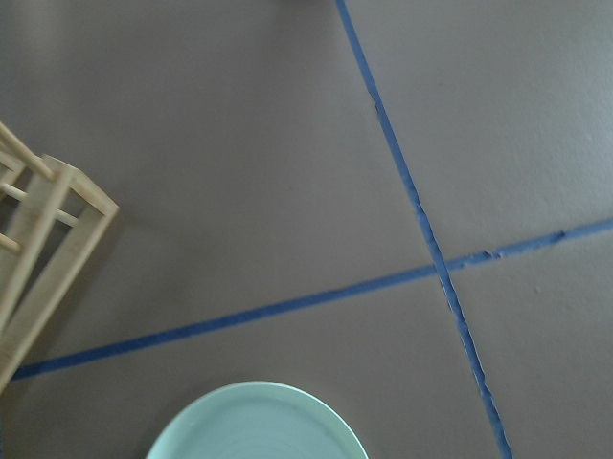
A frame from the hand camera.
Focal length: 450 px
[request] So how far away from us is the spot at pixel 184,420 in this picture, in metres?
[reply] 0.353
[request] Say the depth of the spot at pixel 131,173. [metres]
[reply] 0.434
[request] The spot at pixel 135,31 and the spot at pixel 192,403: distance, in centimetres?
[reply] 39.7
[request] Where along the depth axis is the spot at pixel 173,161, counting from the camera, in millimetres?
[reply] 440
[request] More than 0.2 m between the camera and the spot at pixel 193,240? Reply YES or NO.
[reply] YES
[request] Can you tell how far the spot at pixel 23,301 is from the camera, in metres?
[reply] 0.376
